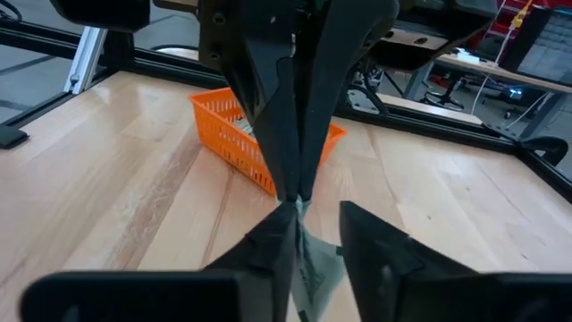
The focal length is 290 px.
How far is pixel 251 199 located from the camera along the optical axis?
289 mm

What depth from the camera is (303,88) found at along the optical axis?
0.112 metres

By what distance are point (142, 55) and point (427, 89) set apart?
11.479 ft

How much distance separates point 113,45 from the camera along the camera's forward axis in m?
0.446

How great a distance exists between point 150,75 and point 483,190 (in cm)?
53.7

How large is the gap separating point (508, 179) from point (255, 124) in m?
0.494

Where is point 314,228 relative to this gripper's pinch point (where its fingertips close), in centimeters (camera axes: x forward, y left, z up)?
(16.5, -1.4, -4.3)

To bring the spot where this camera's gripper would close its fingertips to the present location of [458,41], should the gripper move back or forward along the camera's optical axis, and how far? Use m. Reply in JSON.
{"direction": "forward", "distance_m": 0.033}

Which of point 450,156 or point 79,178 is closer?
point 79,178

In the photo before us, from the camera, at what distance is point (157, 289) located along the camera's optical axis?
35 millimetres

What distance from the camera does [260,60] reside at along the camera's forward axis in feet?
0.336

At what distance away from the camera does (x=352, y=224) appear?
88 mm

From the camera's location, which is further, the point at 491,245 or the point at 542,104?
the point at 542,104

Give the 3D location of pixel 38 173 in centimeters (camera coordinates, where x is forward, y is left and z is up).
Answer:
(25.6, 22.2, -0.9)

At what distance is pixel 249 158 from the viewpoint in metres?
0.290

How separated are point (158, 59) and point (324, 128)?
1.605 feet

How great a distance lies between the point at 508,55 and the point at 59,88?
2490mm

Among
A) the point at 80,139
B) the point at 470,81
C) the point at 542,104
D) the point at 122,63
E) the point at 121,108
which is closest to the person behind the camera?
the point at 80,139

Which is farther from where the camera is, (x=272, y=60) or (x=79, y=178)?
(x=79, y=178)

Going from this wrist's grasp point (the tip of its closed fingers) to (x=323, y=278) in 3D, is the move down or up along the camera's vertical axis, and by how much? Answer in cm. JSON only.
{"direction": "down", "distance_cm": 2.4}

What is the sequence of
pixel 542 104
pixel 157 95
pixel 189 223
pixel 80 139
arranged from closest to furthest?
pixel 189 223
pixel 80 139
pixel 157 95
pixel 542 104

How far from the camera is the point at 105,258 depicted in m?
0.205

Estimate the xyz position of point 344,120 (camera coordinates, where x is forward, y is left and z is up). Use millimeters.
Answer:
(501, -98, 74)

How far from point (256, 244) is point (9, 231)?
236 millimetres

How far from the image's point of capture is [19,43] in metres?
0.459

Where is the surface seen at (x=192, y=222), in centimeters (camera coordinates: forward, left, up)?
(24.8, 8.2, -5.1)

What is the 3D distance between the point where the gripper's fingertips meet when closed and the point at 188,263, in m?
0.148
